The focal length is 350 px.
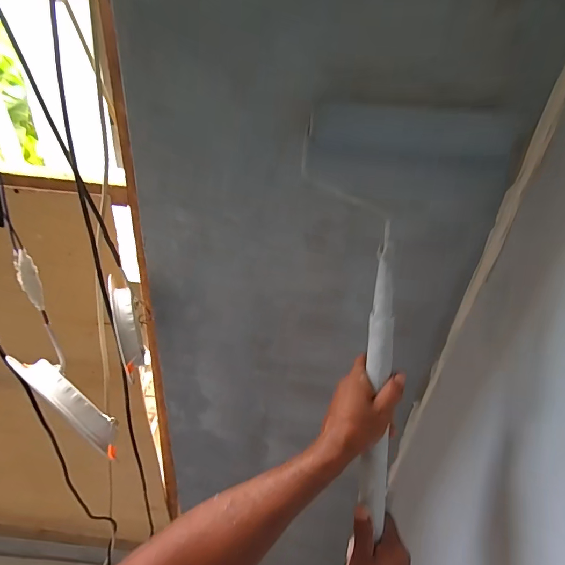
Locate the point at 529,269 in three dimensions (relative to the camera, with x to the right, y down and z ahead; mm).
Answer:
(316, -16, 451)

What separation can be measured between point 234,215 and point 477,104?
35.2 cm

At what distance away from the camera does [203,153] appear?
0.484m

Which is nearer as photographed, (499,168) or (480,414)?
(499,168)

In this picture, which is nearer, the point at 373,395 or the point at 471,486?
the point at 373,395

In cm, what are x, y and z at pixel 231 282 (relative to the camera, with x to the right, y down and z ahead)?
(-8.7, 0.0, 59.9)

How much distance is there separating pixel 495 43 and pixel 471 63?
0.028 m

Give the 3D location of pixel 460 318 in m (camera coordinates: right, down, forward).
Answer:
(0.301, 0.061, 0.598)

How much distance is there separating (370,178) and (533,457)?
40.1 centimetres

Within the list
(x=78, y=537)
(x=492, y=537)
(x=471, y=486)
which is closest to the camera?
(x=492, y=537)

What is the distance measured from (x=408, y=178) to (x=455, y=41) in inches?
6.41

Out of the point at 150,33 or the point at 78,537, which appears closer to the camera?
the point at 150,33

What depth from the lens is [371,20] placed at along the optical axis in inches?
16.76

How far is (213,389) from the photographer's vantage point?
2.443 ft

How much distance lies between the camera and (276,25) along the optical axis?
41.5cm

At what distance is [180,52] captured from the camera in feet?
1.383

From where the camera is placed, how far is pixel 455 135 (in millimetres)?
464

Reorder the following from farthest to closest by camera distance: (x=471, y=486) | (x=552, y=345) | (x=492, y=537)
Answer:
(x=471, y=486) > (x=492, y=537) > (x=552, y=345)

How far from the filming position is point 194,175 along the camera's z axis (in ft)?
1.648

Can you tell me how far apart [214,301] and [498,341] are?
0.445 meters

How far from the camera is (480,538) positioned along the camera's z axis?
493 millimetres

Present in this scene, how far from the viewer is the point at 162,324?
2.096 feet

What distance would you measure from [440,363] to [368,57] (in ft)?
1.698
